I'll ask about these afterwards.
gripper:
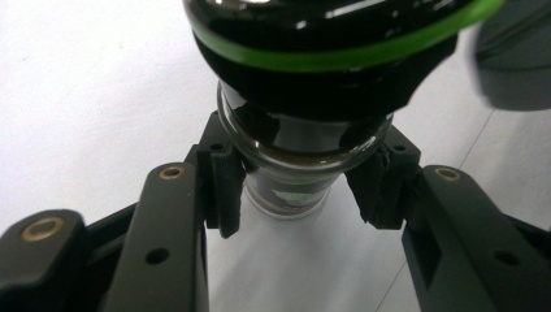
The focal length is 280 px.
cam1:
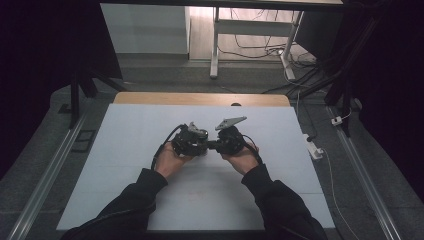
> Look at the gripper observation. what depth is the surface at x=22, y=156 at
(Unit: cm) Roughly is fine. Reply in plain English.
The depth is 14 cm.
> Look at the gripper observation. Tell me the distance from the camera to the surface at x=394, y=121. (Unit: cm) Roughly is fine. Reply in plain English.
About 15 cm.
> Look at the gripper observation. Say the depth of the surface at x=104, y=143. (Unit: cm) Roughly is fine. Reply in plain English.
Maybe 14 cm.
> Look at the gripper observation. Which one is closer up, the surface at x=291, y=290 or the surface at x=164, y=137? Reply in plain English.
The surface at x=291, y=290 sits closer.
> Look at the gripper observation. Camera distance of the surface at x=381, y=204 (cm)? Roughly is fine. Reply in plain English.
7 cm or so.
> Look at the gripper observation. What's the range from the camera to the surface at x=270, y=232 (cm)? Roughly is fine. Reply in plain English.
About 13 cm.
